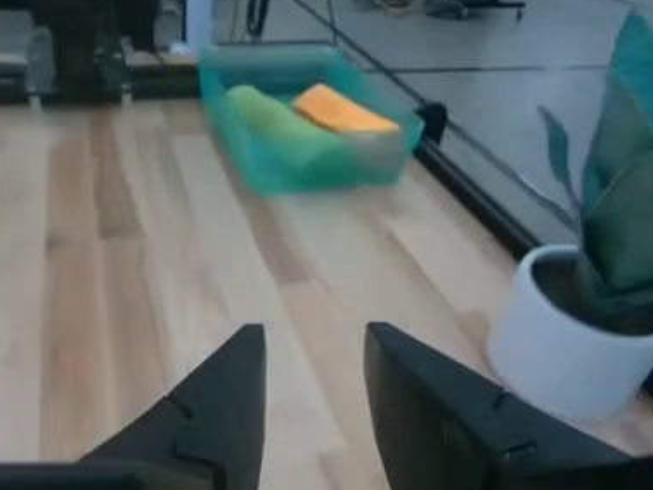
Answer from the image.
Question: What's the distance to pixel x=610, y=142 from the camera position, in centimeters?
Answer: 29.8

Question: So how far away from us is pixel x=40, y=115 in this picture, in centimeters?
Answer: 63.4

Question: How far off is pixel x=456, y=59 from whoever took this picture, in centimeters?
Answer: 358.6

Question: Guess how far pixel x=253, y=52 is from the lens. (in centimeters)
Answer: 69.4

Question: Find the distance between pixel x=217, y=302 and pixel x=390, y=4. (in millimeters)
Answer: 4296

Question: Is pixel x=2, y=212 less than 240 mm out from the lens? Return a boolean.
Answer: false

